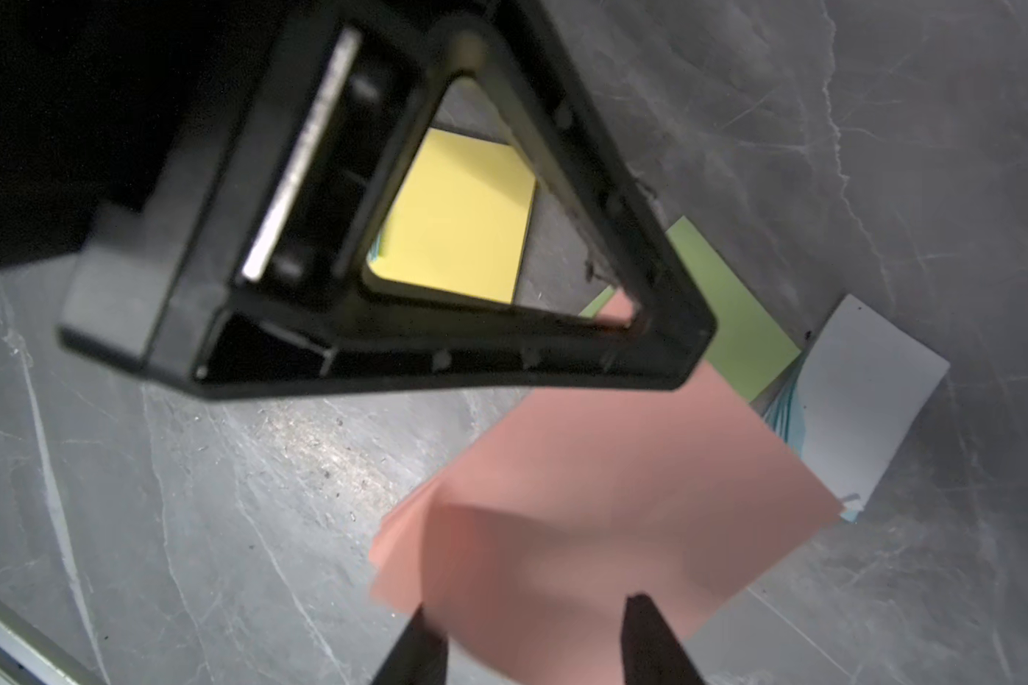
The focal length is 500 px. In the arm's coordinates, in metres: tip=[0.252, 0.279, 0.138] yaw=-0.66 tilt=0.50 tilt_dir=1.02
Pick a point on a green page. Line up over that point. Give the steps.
Green page: pixel (750, 352)
Spot straight below the gripper: (539, 476)
Error right in the picture ~ 0.090 m
Error up in the picture ~ 0.052 m
Picture right, in the arm's axes = (cos(yaw), sin(yaw)) = (cos(-0.66), sin(-0.66)) = (0.790, -0.613)
Picture up, in the arm's axes = (-sin(yaw), cos(yaw)) = (0.613, 0.790)
Move = error right * picture right + error up * picture up = 0.090 * (0.790, -0.613) + 0.052 * (0.613, 0.790) = (0.103, -0.014) m
Target = tip + move = (0.252, 0.279) + (0.103, -0.014) = (0.355, 0.265) m
Length of the move = sqrt(0.103**2 + (-0.014)**2) = 0.104 m
Already lined up (within 0.02 m)? 0.104 >= 0.02, so no
